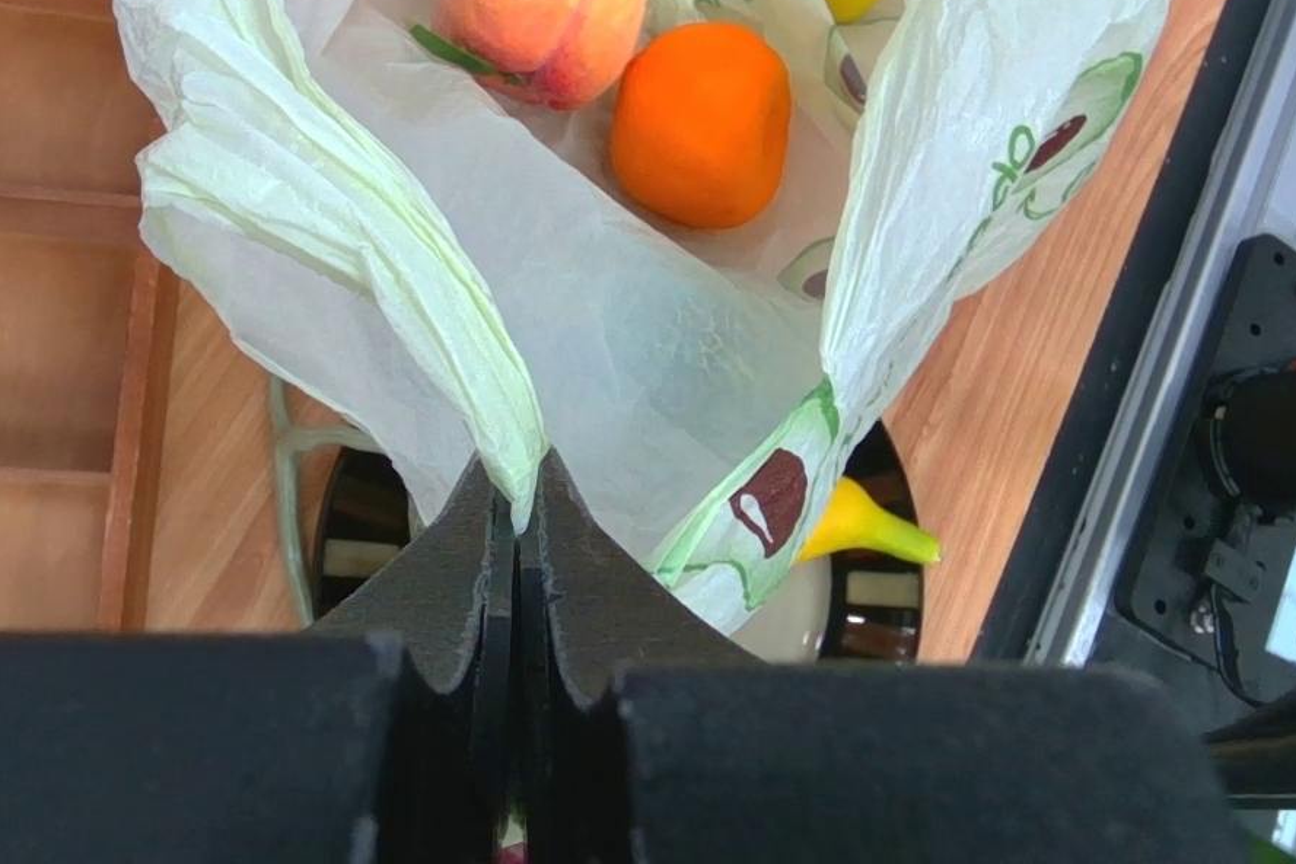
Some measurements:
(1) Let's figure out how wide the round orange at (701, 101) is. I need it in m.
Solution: 0.062 meters.
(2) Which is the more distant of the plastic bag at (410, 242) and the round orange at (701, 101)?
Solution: The round orange.
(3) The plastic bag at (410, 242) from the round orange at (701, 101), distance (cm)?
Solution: 21.2 centimeters.
